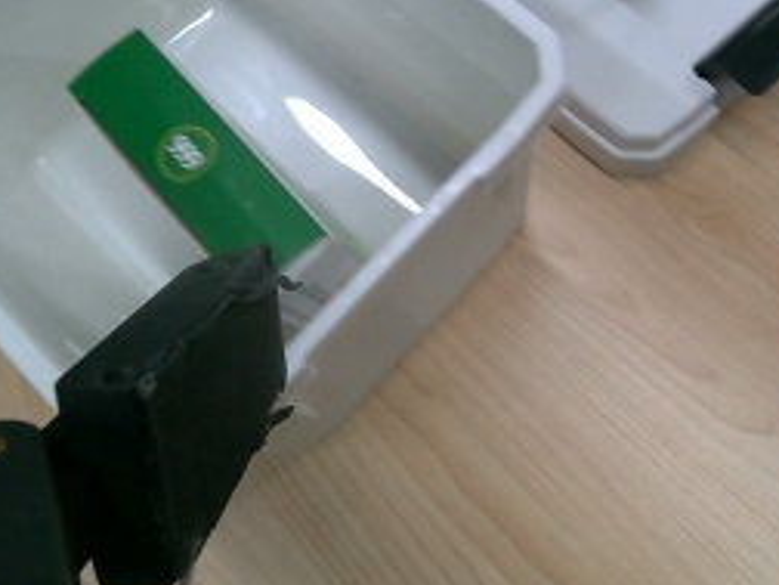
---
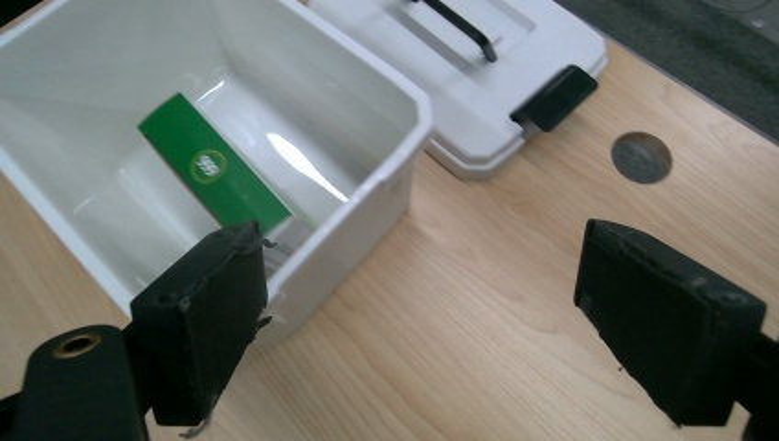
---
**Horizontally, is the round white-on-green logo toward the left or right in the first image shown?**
left

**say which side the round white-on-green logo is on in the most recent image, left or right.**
left

